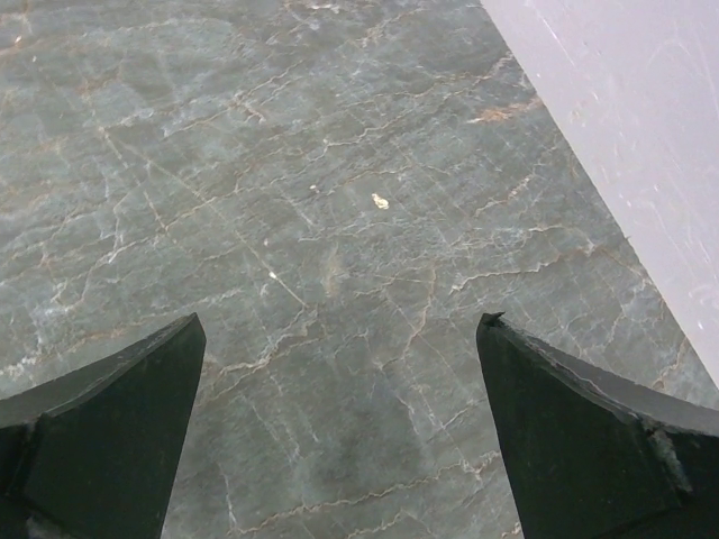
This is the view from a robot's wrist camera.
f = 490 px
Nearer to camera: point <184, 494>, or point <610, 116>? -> point <184, 494>
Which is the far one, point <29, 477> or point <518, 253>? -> point <518, 253>
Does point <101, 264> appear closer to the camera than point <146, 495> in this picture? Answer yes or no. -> no
